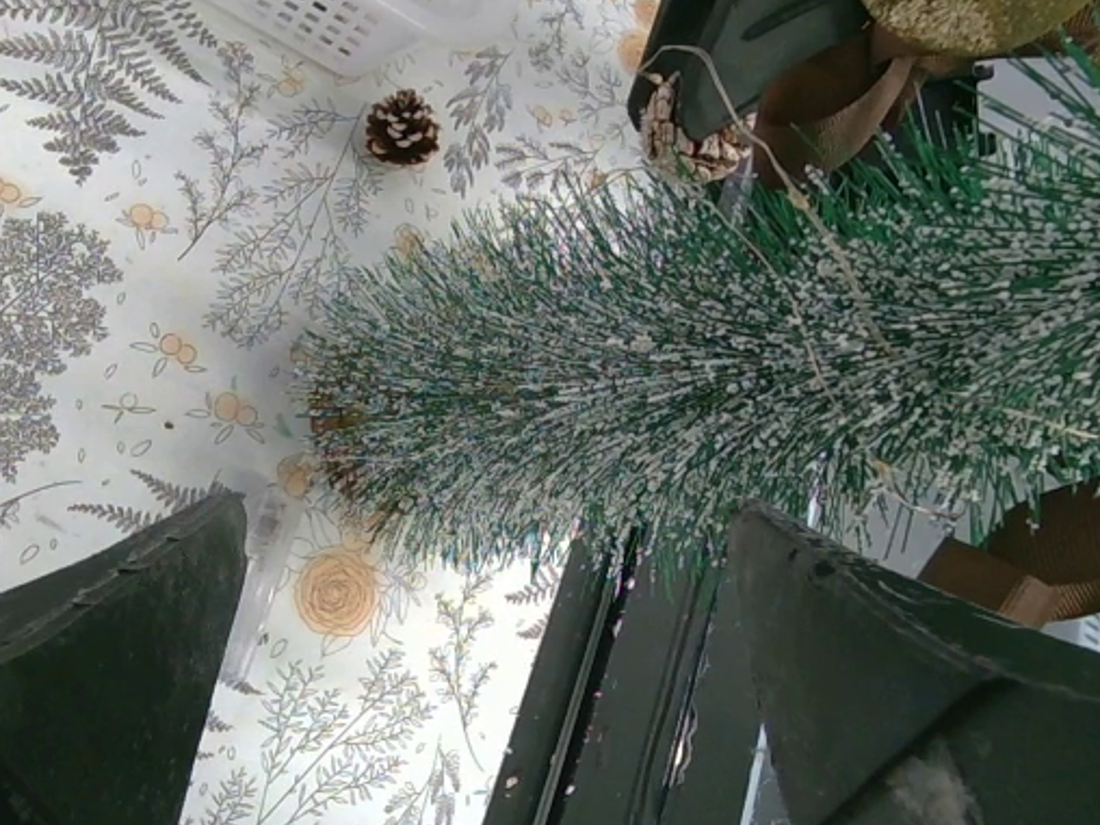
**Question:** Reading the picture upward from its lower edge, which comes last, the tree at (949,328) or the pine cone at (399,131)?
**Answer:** the pine cone

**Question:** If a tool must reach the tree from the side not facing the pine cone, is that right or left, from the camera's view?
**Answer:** right

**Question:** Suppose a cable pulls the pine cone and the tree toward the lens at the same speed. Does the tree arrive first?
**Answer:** yes

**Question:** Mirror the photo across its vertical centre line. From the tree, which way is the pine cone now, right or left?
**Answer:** right

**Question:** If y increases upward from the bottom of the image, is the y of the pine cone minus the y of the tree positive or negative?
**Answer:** positive

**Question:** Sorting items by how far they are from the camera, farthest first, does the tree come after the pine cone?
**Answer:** yes

